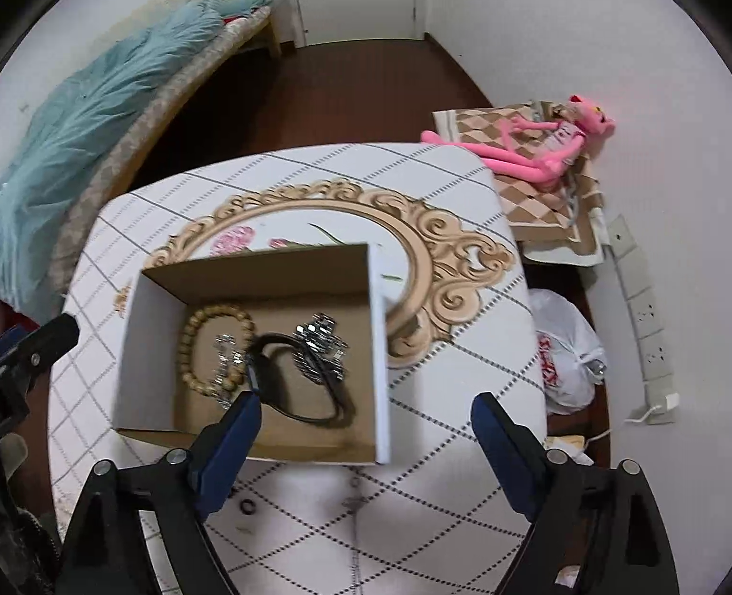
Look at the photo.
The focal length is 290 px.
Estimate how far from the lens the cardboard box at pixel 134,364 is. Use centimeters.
16.1 centimetres.

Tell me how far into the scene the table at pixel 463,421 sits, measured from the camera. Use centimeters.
19.2 centimetres.

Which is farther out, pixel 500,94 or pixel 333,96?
Pixel 333,96.

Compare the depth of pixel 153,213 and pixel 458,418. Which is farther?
Pixel 153,213.

